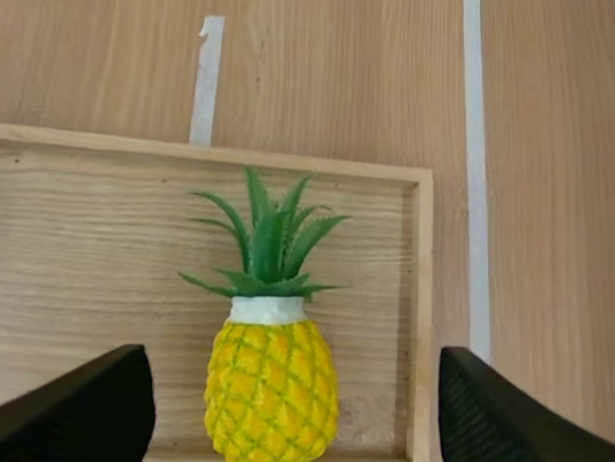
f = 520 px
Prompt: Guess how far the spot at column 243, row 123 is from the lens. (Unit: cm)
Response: Roughly 30.5 cm.

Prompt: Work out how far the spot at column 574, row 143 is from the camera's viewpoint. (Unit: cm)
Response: Roughly 31.6 cm.

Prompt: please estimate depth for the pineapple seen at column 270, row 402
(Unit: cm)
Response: Roughly 21.1 cm.

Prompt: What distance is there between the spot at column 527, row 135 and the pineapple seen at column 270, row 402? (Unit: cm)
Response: Roughly 22.5 cm.

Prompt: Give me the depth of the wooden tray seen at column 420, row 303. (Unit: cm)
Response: Roughly 26.4 cm.

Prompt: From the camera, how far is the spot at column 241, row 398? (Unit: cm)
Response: Roughly 21.3 cm.

